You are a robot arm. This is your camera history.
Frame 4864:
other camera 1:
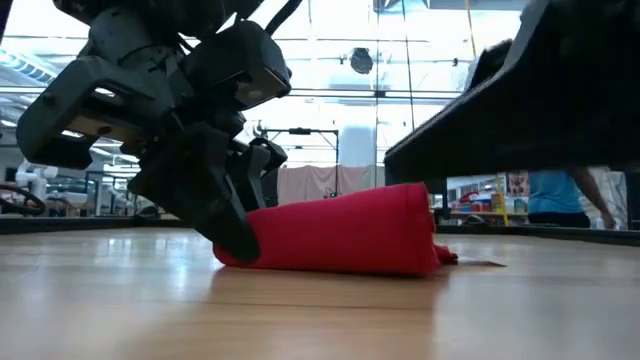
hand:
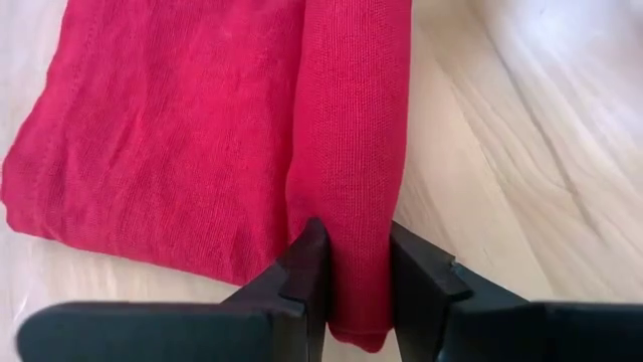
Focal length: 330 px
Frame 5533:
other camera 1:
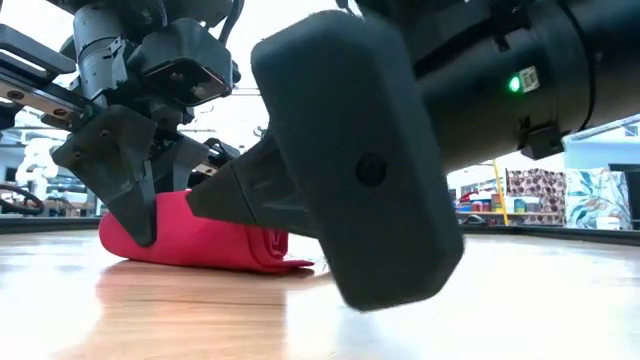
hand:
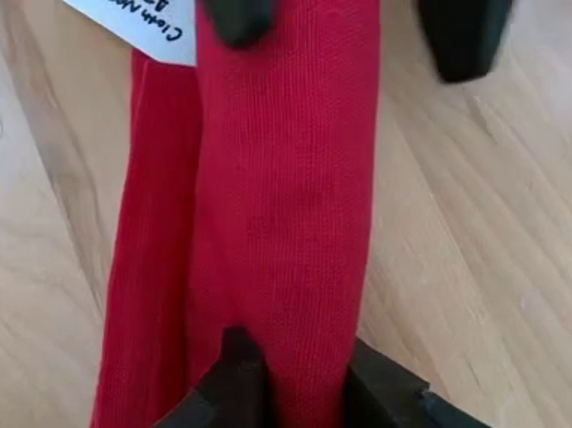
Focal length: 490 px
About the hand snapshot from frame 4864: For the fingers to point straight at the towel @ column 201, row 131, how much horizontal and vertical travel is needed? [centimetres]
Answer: left 5.8 centimetres, up 3.2 centimetres
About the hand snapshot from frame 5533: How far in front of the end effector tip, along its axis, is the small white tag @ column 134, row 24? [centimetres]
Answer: approximately 5.5 centimetres
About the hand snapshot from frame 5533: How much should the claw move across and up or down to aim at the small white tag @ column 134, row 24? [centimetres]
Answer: left 4.3 centimetres, up 7.5 centimetres
